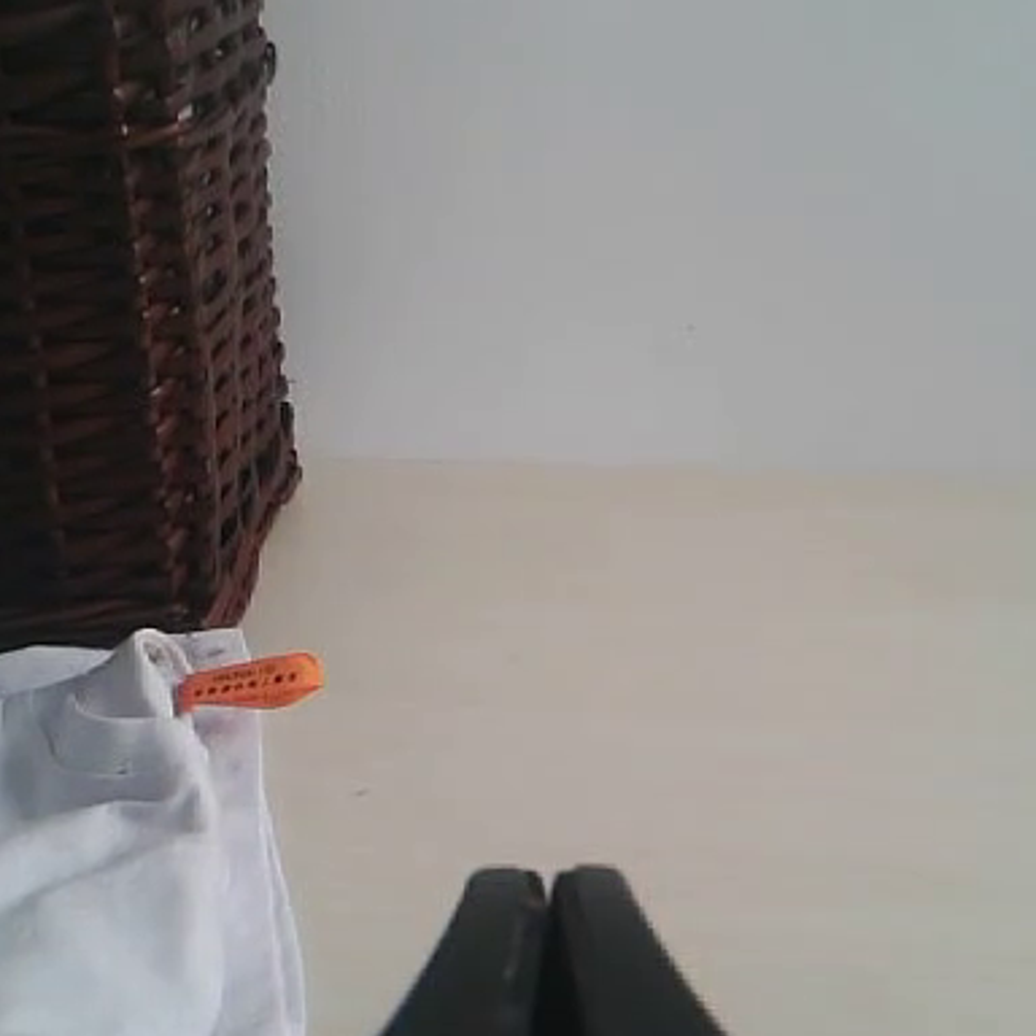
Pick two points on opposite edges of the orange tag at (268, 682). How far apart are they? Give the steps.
Actual size ~ 5.1 cm
Endpoints: (175, 696), (321, 675)
Size in the image = sqrt((321 - 175)**2 + (696 - 675)**2) = 148 px
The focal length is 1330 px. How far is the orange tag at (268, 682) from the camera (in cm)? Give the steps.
Depth = focal length * actual size / size in the image = 1330 * 5.1 / 148 = 45.8 cm
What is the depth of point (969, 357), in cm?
68.9
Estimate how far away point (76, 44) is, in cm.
40.1
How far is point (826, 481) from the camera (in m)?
0.718
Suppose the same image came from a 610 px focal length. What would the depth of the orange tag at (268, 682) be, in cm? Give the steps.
Depth = focal length * actual size / size in the image = 610 * 5.1 / 148 = 21.0 cm
